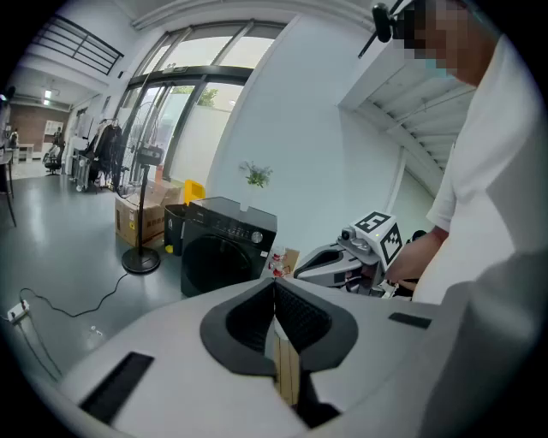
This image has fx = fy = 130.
point (169, 230) camera range	4.1 ft
point (365, 196) distance from lens	4.5 ft
point (355, 191) distance from viewpoint	4.4 ft
